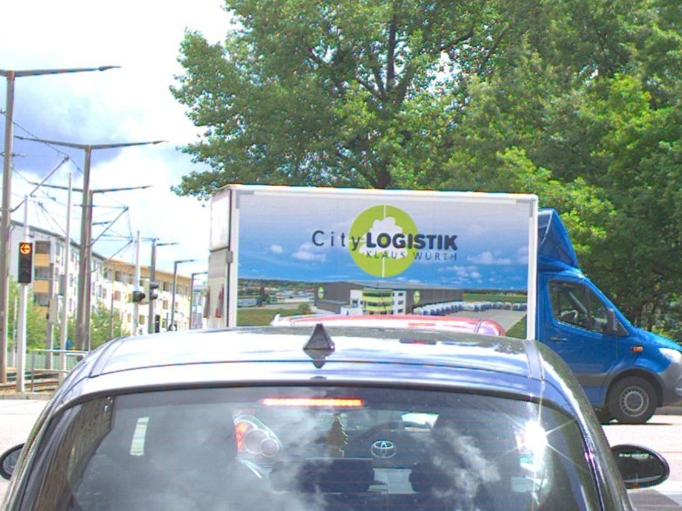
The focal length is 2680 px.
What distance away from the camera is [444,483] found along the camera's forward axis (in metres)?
6.67

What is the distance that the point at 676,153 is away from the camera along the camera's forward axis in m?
65.3

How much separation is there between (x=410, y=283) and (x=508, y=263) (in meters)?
1.45

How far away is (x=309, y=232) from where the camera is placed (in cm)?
3770

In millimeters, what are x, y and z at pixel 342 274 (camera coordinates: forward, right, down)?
(37772, 27, 267)

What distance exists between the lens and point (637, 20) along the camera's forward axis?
225 ft

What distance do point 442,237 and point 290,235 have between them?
7.15 feet

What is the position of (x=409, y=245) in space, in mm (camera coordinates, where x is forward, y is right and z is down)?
(37905, 973, -138)

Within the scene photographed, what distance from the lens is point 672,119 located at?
65679mm

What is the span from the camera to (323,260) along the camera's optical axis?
1485 inches

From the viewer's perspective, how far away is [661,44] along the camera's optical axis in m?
69.7

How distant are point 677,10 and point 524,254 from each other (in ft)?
103

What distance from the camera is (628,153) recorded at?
71533 mm

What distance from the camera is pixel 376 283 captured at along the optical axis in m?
37.8

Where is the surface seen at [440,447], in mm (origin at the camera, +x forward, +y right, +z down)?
(6199, 229, 443)
